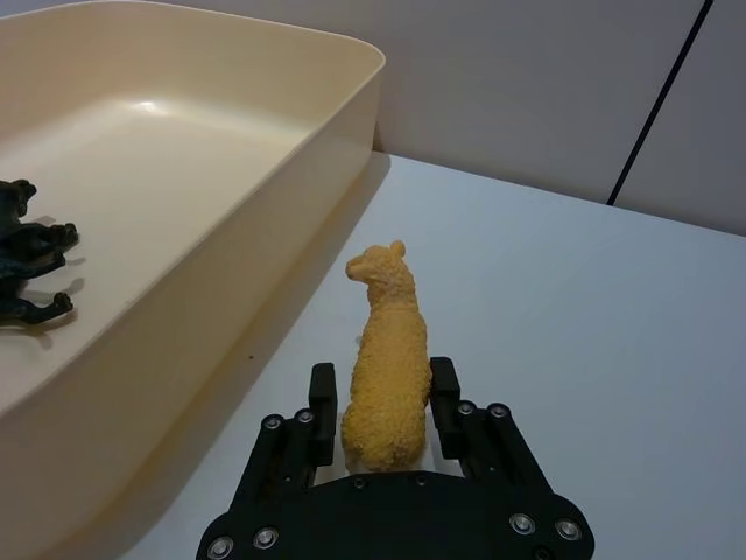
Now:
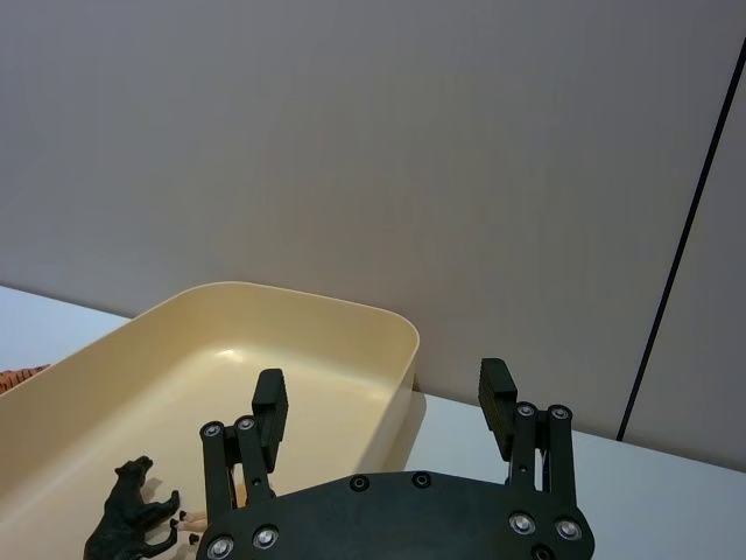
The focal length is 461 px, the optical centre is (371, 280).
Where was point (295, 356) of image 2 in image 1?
[231, 110]
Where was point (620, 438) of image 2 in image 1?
[612, 202]
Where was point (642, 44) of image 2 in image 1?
out of view
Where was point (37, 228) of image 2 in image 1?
out of view
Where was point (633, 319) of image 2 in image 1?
[664, 28]
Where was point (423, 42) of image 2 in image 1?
out of view
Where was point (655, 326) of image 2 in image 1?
[691, 38]
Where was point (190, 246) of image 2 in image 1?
out of view
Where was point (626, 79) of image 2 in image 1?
out of view
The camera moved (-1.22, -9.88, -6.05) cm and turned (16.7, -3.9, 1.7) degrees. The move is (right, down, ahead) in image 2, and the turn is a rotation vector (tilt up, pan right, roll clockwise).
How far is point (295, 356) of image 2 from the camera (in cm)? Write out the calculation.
Match in image 1: (231, 110)
Lens distortion: small
Corrected for the turn = (231, 110) rotated by (-16.7, 3.9, -1.7) degrees = (269, 256)
Shift in y = 256 - 356 = -100 px
Pixels from centre = 256 - 280 = -24 px
Depth = (focal length × move down - pixels from centre × move ahead) / shift = (461 × (-9.88) - (-24) × (-6.05)) / (-100) = (-4554.68 - 145.2) / (-100) = -4699.88 / (-100) = 47.0 cm
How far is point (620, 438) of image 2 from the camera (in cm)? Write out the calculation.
Match in image 1: (612, 202)
Lens distortion: small
Corrected for the turn = (612, 202) rotated by (-16.7, 3.9, -1.7) degrees = (651, 329)
Shift in y = 329 - 438 = -109 px
Pixels from centre = 329 - 280 = 49 px
Depth = (focal length × move down - pixels from centre × move ahead) / shift = (461 × (-9.88) - 49 × (-6.05)) / (-109) = (-4554.68 - (-296.45)) / (-109) = -4258.23 / (-109) = 39.1 cm
